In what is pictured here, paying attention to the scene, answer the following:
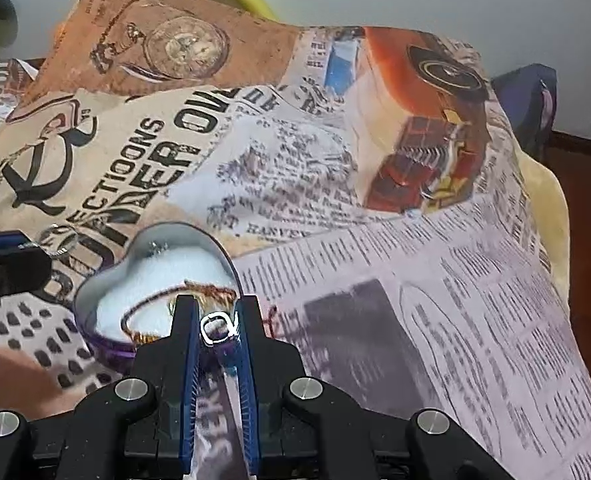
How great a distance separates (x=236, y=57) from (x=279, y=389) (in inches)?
22.34

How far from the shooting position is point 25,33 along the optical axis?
128.3cm

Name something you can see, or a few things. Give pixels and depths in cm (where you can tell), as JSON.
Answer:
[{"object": "purple heart-shaped tin", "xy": [115, 281], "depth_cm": 23.6}, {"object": "small silver ring", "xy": [218, 326]}]

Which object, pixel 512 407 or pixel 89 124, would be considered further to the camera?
pixel 89 124

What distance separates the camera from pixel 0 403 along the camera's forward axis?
0.164 m

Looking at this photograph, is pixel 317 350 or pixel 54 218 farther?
pixel 54 218

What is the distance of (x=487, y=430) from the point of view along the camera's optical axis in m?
0.199

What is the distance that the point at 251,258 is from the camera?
11.32 inches

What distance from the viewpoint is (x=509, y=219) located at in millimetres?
367

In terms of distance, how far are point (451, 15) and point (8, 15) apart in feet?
5.699

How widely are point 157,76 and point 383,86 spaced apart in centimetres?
32.5

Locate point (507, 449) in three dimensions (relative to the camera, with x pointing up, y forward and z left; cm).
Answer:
(-11.9, 19.1, -12.7)

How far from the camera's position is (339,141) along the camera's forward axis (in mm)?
390

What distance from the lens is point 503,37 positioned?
1.244 meters

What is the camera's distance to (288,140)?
14.20 inches

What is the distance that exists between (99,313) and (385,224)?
0.218 metres

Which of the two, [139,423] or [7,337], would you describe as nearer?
[139,423]

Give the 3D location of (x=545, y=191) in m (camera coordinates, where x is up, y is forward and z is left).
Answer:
(0.050, 0.436, -0.311)
